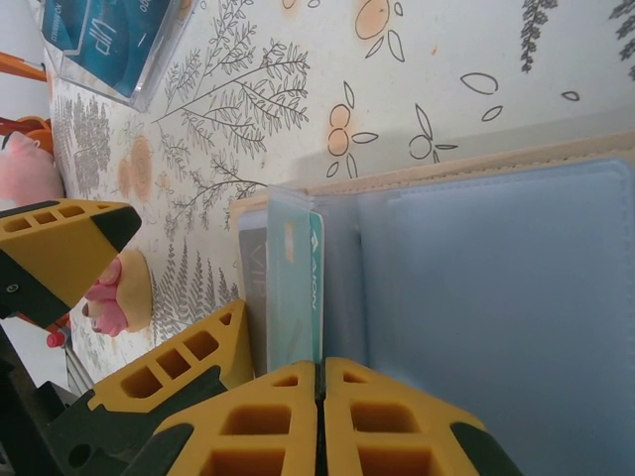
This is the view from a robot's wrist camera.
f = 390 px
The teal credit card at pixel (295,288) — depth? Roughly is fine.
about 117 mm
From the camera, how far is the tan card holder at pixel (495,298)? Roughly is fine.
about 90 mm
The spot at pixel (572,292) vs the spot at pixel (218,356): is the first one nearer the camera? (Y/N)
Y
